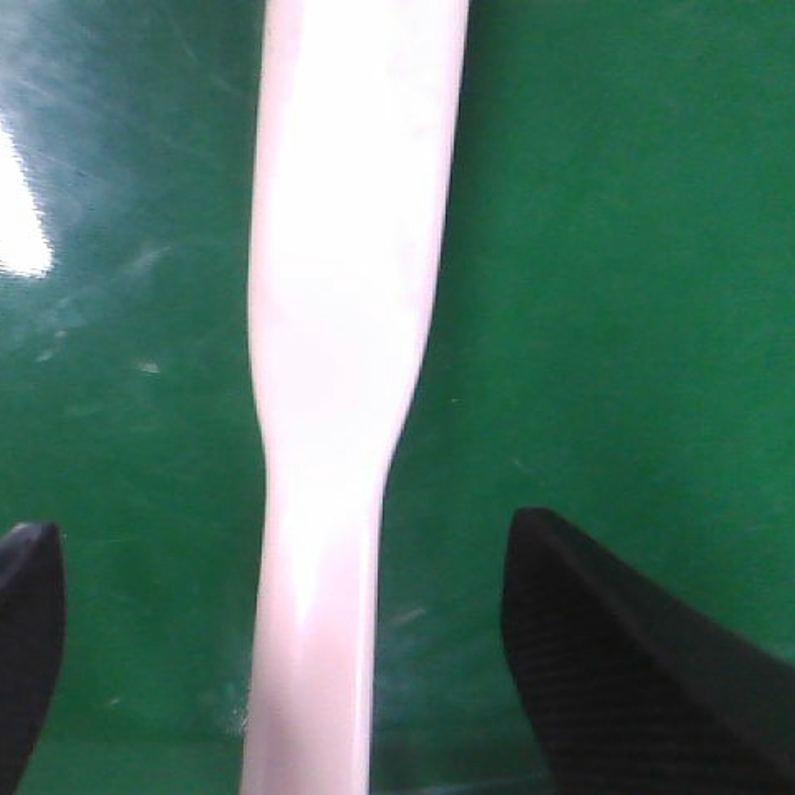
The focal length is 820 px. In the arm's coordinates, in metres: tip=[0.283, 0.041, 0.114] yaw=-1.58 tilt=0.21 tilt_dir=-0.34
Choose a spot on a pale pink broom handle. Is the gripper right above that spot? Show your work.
Pale pink broom handle: pixel (358, 73)
Spot straight below the gripper: (261, 474)
Gap right in the image: about 0.017 m
Gap up in the image: about 0.079 m
Image right, in the arm's axes = (cos(yaw), sin(yaw)) = (cos(-1.58), sin(-1.58)) = (-0.009, -1.000)
Image up, in the arm's axes = (-sin(yaw), cos(yaw)) = (1.000, -0.009)
Move = gap right * image right + gap up * image up = 0.017 * (-0.009, -1.000) + 0.079 * (1.000, -0.009) = (0.079, -0.018) m
Goal = tip + move = (0.283, 0.041) + (0.079, -0.018) = (0.362, 0.023) m
Length of the move = sqrt(0.079^2 + (-0.018)^2) = 0.081 m
Lined up (within 0.02 m)? 0.081 >= 0.02, so no
